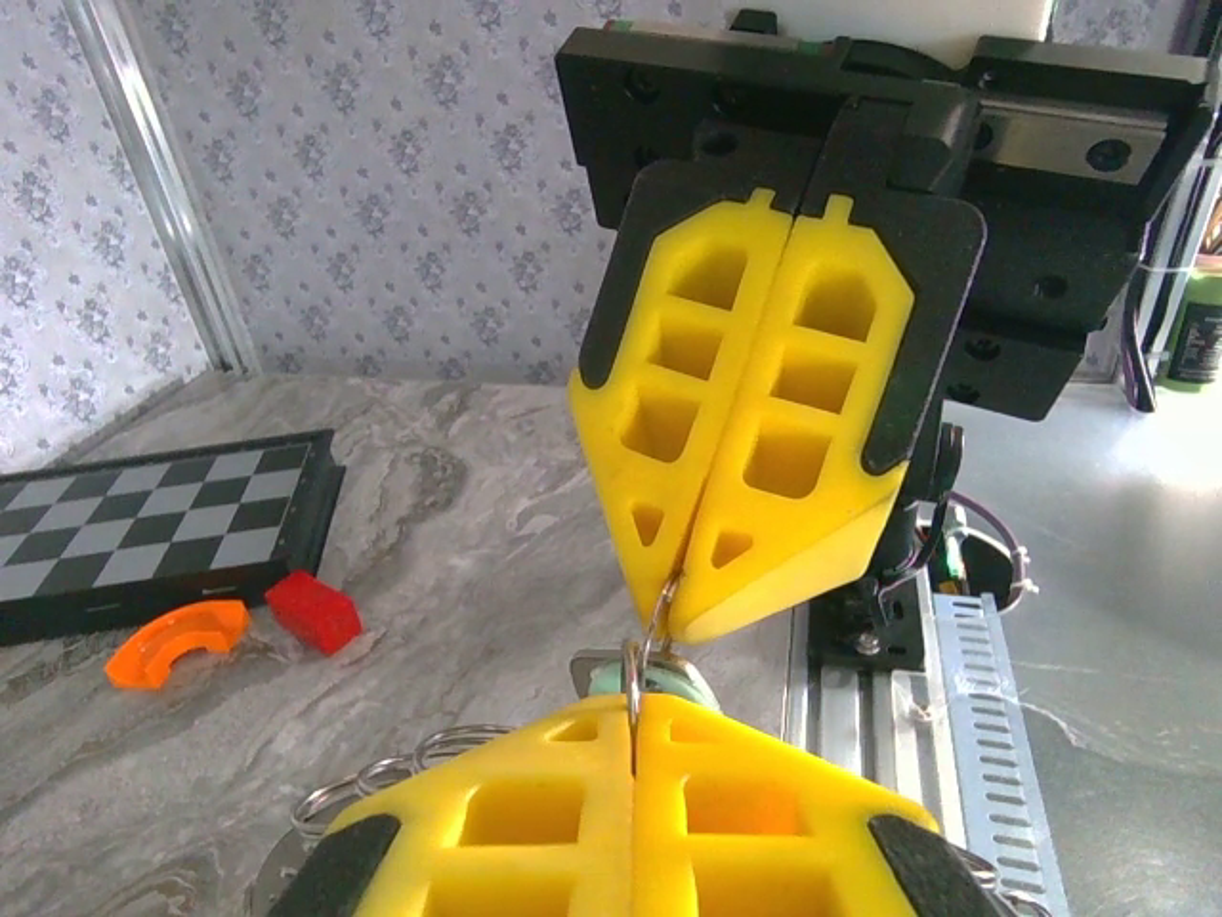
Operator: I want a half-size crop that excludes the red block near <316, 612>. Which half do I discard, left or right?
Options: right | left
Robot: left
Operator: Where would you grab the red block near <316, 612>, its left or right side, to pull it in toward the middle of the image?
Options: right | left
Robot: right
